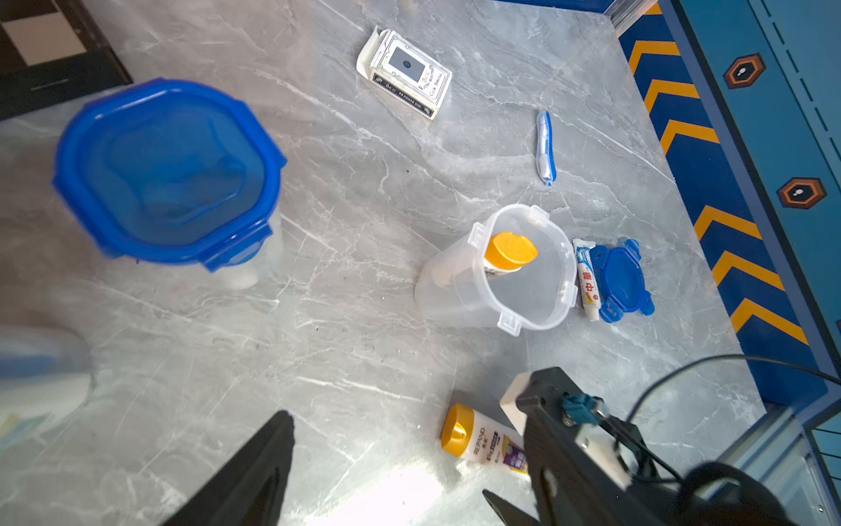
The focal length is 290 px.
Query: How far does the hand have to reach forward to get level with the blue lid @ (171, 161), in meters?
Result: 0.078 meters
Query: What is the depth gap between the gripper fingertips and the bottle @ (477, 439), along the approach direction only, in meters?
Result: 0.115 meters
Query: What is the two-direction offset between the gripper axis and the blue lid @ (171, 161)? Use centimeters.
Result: 11.1 centimeters to the left / 6.4 centimeters up
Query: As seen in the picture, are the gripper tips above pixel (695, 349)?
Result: nope
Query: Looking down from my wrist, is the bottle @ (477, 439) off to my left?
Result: nope
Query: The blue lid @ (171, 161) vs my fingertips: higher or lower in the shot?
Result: higher
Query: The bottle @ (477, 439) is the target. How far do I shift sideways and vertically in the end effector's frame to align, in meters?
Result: 0.063 meters to the right / 0.182 meters down
